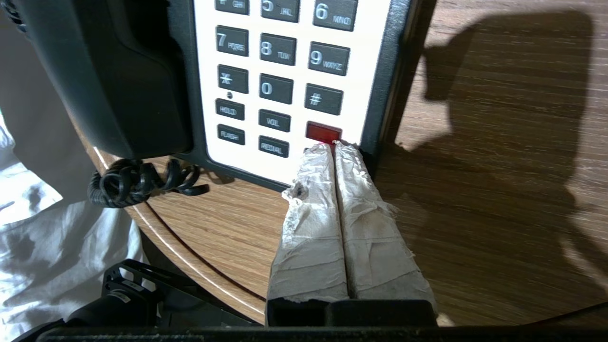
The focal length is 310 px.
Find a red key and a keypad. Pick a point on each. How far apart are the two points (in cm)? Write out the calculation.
Red key: pixel (323, 131), depth ≈ 11.6 cm
Keypad: pixel (280, 71), depth ≈ 11.0 cm
Gap across the image ≈ 2.6 cm
Depth gap = 11.6 − 11.0 = 0.6 cm
Distance = √(gap across the image² + depth gap²) = √(2.6² + 0.6²) = 2.7 cm
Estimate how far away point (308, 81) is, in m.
0.108
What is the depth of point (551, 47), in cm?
10.2
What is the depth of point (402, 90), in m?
0.126
